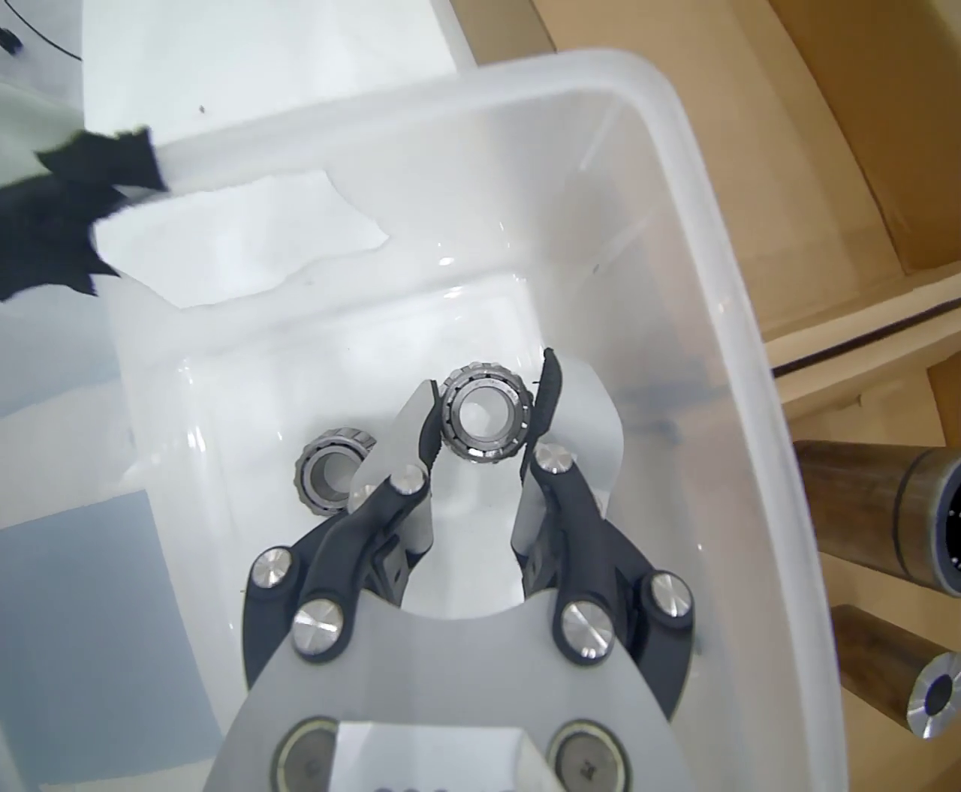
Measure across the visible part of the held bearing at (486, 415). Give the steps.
True span ≈ 3.4 cm
Endpoints: (486, 363), (486, 463)
Apparent span = 463 − 363 = 100 px
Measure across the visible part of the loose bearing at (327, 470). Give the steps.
True span ≈ 3.5 cm
Endpoints: (310, 509), (347, 428)
Apparent span = √((347 − 310)² + (509 − 428)²) = 89 px
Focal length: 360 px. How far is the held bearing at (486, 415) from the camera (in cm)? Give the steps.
Distance from the camera = focal length × true span / apparent span = 360 × 3.4 / 100 = 12.2 cm
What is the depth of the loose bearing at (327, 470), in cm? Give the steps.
Distance from the camera = focal length × true span / apparent span = 360 × 3.5 / 89 = 14.2 cm
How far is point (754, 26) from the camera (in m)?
0.189
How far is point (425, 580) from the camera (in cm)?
16.1
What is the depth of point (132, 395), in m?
0.163
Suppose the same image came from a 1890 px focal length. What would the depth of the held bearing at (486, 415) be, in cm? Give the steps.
Distance from the camera = focal length × true span / apparent span = 1890 × 3.4 / 100 = 64.3 cm
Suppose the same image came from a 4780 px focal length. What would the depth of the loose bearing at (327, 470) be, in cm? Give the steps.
Distance from the camera = focal length × true span / apparent span = 4780 × 3.5 / 89 = 188.0 cm
